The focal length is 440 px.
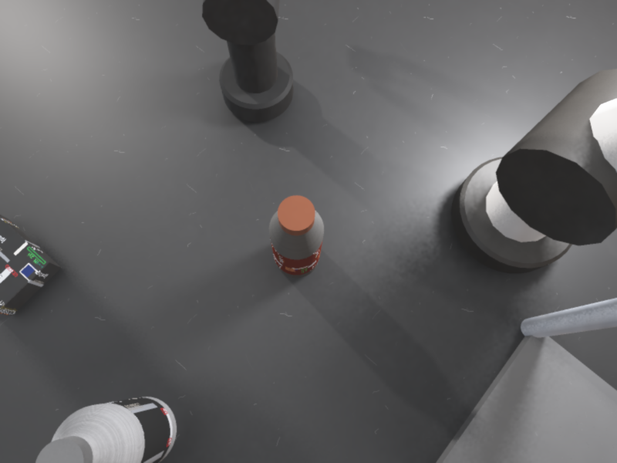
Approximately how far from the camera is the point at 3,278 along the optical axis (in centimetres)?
44.1

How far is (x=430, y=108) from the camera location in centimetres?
54.2

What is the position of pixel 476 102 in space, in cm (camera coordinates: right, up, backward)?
(20.8, 16.0, -54.6)

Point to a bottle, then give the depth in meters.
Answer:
(296, 237), 0.364 meters

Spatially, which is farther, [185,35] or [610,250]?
[185,35]

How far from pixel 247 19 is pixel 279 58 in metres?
0.14

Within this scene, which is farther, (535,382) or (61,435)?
(535,382)

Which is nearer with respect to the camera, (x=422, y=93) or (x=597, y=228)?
(x=597, y=228)

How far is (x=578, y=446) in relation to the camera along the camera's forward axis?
417 mm

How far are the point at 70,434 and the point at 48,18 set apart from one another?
523 mm

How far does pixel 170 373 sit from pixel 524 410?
0.35m

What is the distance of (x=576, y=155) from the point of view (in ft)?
1.00

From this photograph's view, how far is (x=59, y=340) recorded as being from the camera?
1.472ft

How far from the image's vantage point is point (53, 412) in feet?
1.40

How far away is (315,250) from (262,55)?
0.688ft

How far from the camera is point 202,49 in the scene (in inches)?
22.07

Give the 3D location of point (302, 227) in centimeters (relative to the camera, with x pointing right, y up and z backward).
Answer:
(-0.5, 0.3, -34.7)

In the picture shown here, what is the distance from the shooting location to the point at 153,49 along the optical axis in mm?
559
